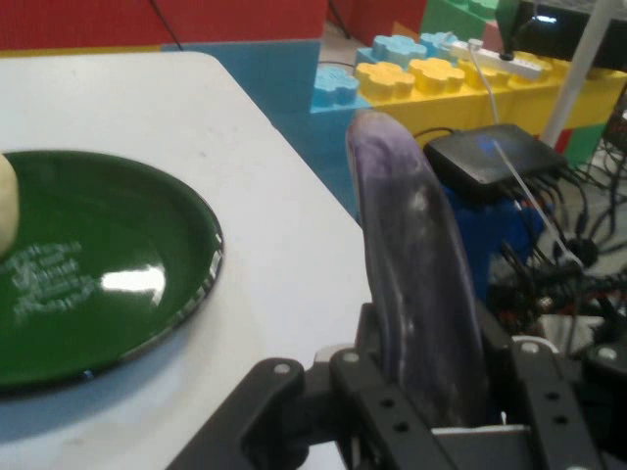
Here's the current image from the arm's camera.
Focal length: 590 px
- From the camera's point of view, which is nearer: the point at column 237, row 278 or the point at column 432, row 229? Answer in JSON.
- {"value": "point at column 432, row 229"}
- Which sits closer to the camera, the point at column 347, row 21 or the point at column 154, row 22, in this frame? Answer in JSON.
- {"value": "point at column 154, row 22"}
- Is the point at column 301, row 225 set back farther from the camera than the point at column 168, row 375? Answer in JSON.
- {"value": true}
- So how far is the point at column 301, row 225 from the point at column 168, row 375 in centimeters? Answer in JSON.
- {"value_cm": 17.4}
